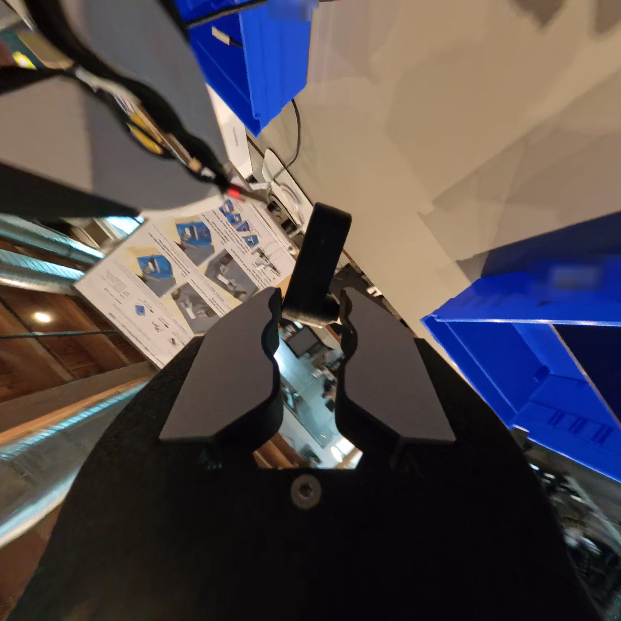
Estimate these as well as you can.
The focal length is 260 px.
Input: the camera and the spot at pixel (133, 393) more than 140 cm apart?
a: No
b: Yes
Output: b
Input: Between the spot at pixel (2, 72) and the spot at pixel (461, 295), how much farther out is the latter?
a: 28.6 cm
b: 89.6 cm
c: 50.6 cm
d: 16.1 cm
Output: a
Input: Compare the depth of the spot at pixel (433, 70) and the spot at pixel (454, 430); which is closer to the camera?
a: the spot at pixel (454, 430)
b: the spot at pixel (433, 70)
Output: a
